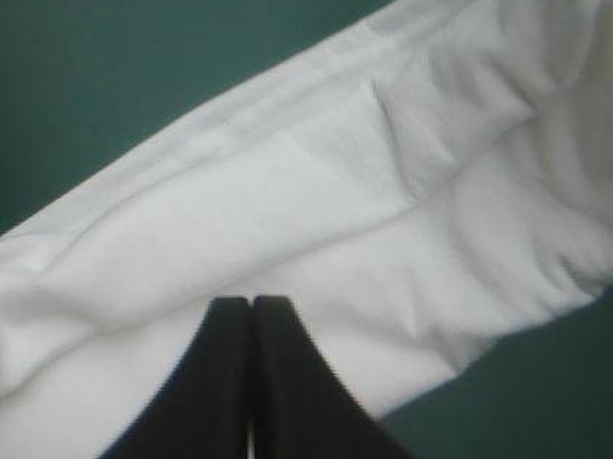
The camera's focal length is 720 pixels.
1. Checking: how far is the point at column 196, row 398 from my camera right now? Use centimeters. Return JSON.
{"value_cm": 8.6}
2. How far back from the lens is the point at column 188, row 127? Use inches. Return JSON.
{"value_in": 11.1}
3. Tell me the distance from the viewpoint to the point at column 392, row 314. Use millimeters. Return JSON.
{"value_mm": 271}
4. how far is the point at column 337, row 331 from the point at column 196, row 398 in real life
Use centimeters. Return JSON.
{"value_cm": 18.7}
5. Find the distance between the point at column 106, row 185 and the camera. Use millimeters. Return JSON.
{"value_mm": 274}
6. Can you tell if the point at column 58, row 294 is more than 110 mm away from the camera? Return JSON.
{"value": true}
